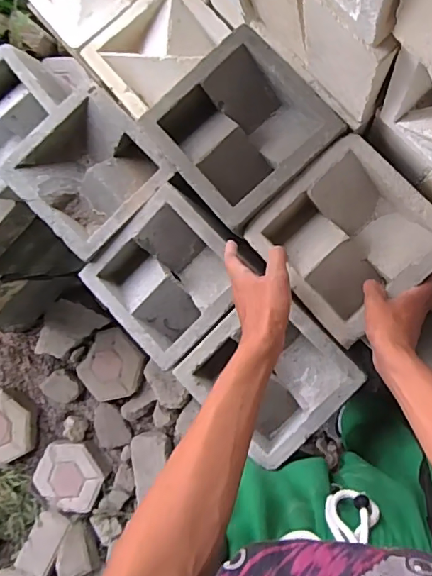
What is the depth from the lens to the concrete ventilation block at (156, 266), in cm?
73.5
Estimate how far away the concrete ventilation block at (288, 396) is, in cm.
71.9
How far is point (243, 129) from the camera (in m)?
0.619
